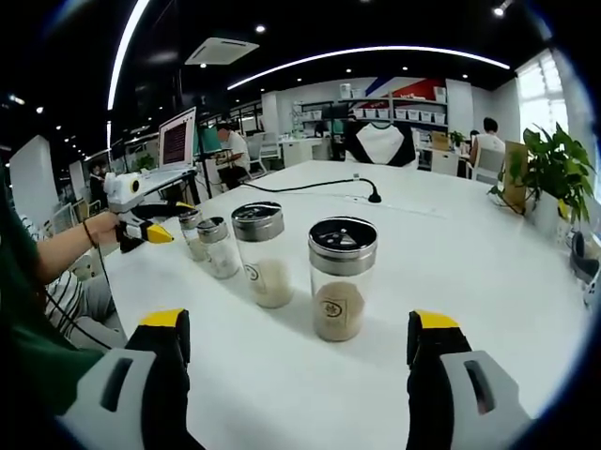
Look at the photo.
Input: Is the white-filled jar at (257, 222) skinnier than 9 centimetres? Reply YES or NO.
Output: YES.
Input: In this wrist photo, which way must the smaller bottle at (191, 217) be shifted sideways to sit at the horizontal centre?
Output: Right.
Input: Which is true of the white-filled jar compared with the smaller bottle: it is farther from the camera, or it is closer to the camera?
Output: Closer.
